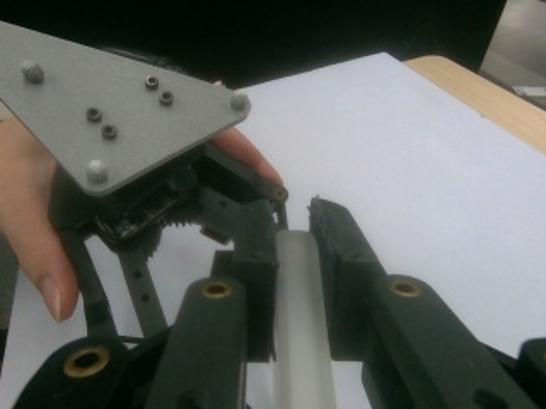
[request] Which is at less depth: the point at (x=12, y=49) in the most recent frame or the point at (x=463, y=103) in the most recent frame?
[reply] The point at (x=12, y=49) in the most recent frame, it seems.
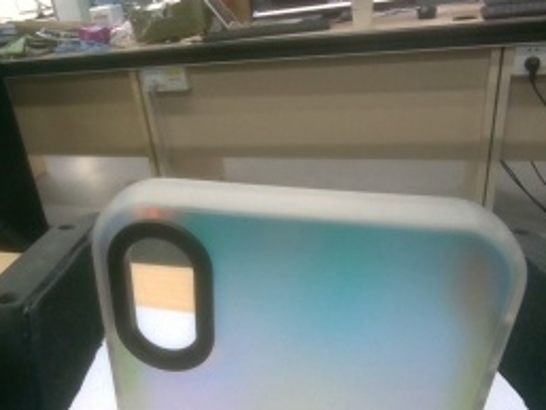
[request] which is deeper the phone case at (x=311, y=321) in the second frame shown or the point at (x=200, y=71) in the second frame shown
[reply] The point at (x=200, y=71) in the second frame shown is further.
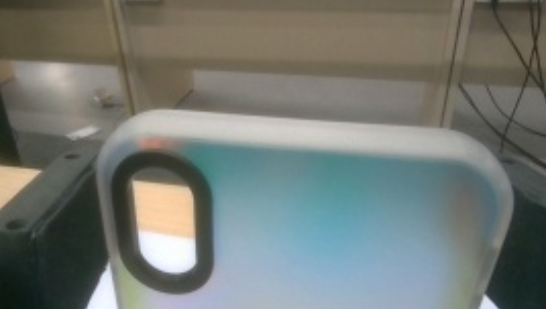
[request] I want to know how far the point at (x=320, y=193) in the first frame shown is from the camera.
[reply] The depth is 0.354 m.
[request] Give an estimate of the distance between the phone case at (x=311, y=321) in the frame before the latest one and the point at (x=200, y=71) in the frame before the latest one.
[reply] Roughly 1.625 m.
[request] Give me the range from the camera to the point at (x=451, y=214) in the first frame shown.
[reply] Its depth is about 0.328 m.
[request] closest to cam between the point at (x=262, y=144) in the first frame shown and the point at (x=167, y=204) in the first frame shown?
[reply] The point at (x=167, y=204) in the first frame shown.
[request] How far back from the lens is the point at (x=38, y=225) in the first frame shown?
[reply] That's 0.147 m.
